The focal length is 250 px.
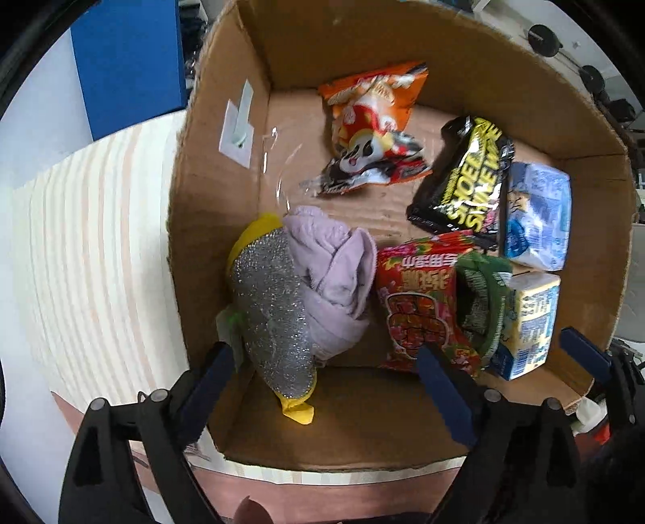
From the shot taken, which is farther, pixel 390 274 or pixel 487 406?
pixel 390 274

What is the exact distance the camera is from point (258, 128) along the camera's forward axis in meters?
0.157

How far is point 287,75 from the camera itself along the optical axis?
5.63 inches

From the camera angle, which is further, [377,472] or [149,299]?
[377,472]

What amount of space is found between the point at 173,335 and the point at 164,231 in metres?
0.107

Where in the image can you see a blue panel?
(129,60)

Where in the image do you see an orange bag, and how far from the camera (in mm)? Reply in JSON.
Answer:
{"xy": [375, 121], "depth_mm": 133}

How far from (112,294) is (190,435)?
0.822 feet

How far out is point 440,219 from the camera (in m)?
0.179

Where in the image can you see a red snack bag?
(423,306)

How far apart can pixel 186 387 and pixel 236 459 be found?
0.075 metres

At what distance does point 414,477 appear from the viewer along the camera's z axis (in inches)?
10.97

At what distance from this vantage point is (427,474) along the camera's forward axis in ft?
0.918

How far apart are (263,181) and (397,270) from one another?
12.4 centimetres

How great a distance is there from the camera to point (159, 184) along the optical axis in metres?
0.191

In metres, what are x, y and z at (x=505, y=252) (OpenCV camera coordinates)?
(0.170, -0.022, 0.188)

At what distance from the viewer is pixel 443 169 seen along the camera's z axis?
6.90 inches

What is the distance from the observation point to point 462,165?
6.41 inches

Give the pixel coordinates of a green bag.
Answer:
(483, 298)

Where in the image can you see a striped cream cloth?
(92,258)

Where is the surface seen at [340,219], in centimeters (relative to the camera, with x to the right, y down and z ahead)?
(1.3, -4.6, 19.5)

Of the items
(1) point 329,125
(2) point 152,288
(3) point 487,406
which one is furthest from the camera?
(2) point 152,288

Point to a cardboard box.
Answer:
(225, 169)
